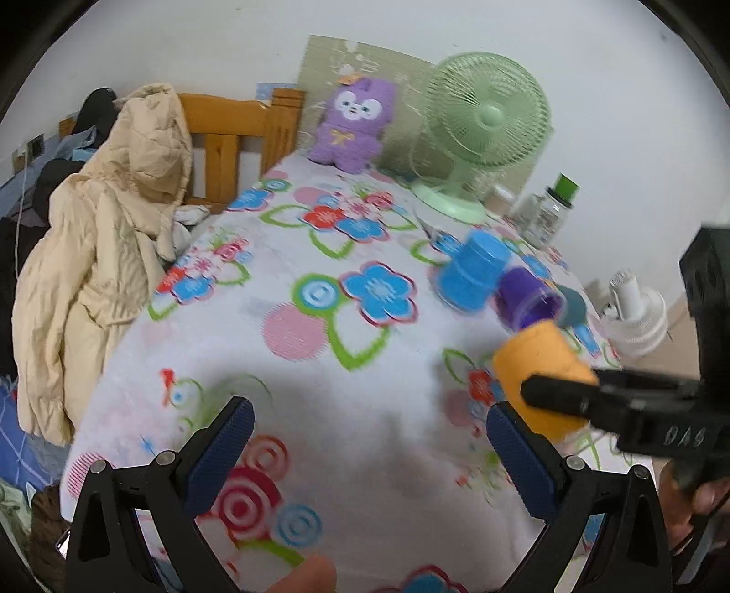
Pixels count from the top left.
The z-distance from the camera to point (x=279, y=366) is 8.0 inches.
The z-distance from the camera to point (x=532, y=439) is 3.0 inches.
The z-distance from the camera to point (x=483, y=265) is 10.4 inches.
The z-distance from the camera to point (x=219, y=202) is 24.5 inches.
The z-distance from the camera to point (x=217, y=445) is 3.0 inches.
